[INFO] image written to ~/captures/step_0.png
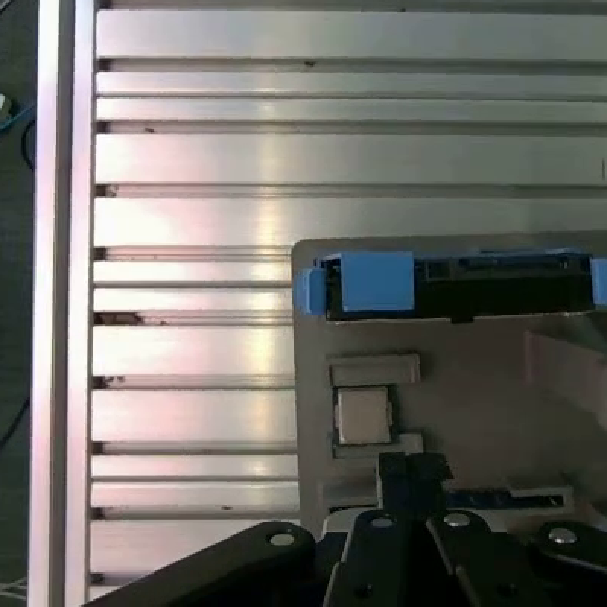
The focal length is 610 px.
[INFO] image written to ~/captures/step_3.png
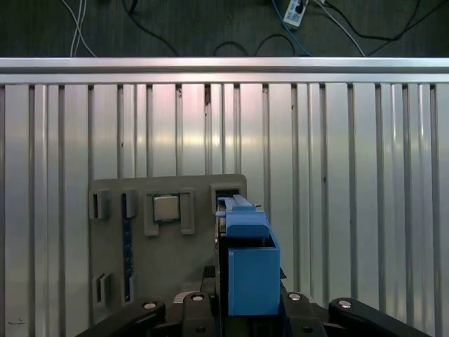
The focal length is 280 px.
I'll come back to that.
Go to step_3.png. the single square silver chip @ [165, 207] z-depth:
36cm
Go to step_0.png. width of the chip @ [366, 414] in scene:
3cm
